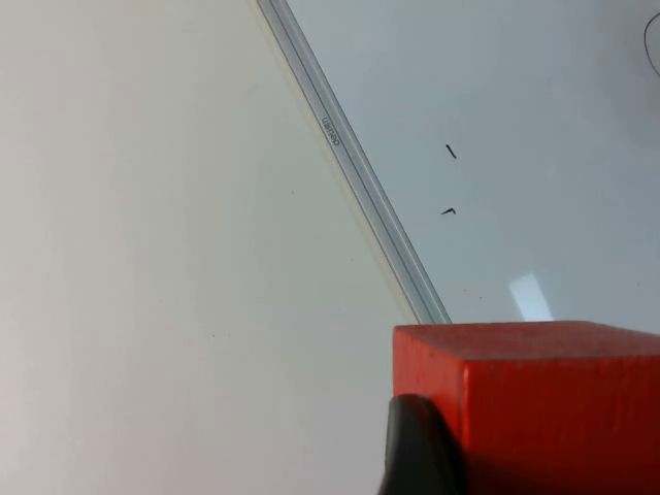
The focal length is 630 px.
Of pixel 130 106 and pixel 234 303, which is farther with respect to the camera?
pixel 130 106

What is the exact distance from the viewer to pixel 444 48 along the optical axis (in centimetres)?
45.2

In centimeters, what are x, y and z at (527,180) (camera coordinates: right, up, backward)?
(12.9, 5.2, -42.5)

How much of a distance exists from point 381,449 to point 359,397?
0.106ft

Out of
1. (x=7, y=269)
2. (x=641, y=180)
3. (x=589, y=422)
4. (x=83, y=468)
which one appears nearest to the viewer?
(x=589, y=422)

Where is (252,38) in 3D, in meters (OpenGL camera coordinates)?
(-0.058, 0.157, -0.453)

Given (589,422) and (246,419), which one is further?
(246,419)

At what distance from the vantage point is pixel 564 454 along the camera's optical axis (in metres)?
0.106

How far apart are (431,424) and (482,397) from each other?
0.012 metres

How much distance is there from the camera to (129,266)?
0.402 metres

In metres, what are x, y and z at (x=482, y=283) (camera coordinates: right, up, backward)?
(0.095, -0.015, -0.404)

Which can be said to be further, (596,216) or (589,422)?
(596,216)

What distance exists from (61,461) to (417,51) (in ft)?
1.150

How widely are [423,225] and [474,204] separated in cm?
3.8

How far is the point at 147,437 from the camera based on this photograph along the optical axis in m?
0.373

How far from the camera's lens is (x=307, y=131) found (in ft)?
1.425

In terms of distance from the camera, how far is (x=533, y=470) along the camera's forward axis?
0.106 meters

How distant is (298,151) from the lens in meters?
0.430

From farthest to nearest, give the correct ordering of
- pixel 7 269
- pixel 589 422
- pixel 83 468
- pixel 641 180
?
pixel 641 180 > pixel 7 269 > pixel 83 468 > pixel 589 422

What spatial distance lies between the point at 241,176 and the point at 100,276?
11.0cm

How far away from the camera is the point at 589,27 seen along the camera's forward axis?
0.462m

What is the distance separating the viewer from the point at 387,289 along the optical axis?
40.5cm

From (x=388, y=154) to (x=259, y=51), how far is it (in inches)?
4.73
